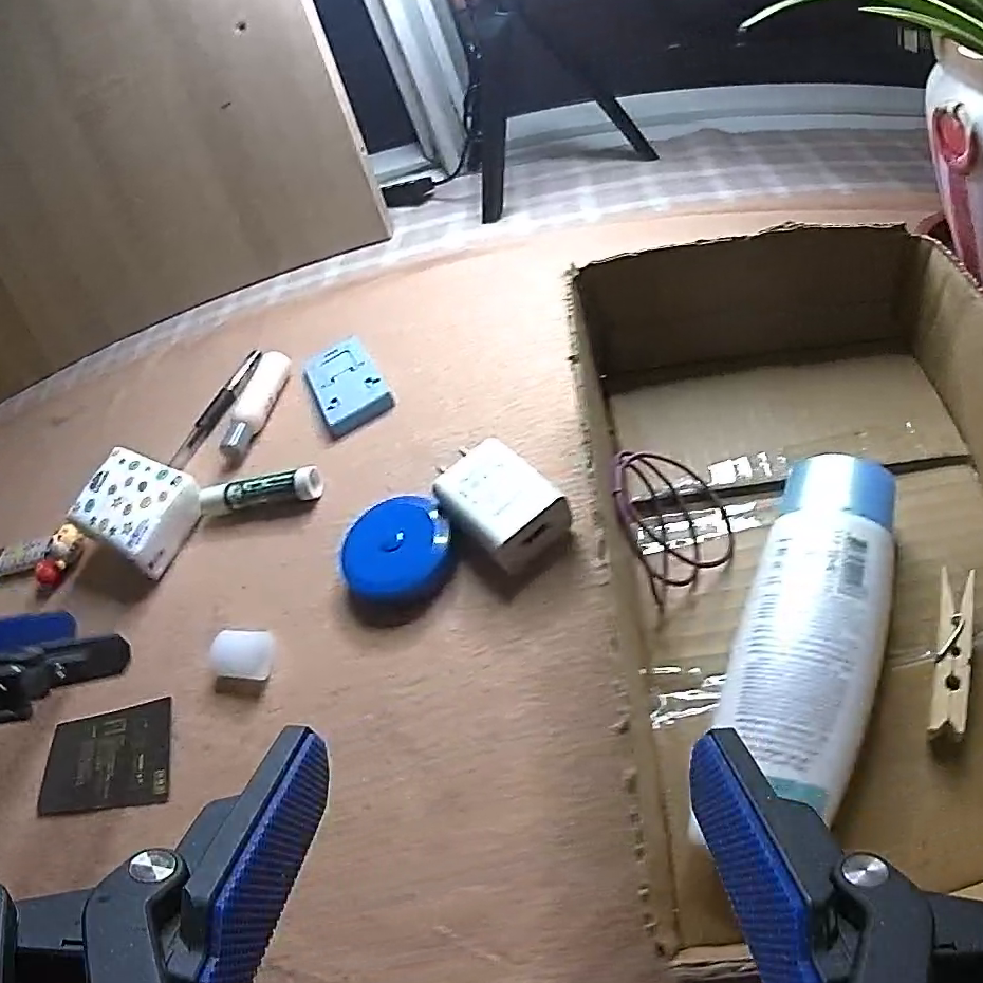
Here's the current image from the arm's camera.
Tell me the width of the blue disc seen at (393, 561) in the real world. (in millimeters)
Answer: 50
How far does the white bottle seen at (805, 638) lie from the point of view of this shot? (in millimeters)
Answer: 177
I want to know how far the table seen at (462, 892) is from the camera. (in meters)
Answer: 0.199
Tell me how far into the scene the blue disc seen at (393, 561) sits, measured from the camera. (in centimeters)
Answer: 26.3
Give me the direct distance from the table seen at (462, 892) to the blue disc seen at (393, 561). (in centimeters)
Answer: 13.1
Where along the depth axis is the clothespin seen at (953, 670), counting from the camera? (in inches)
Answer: 6.7
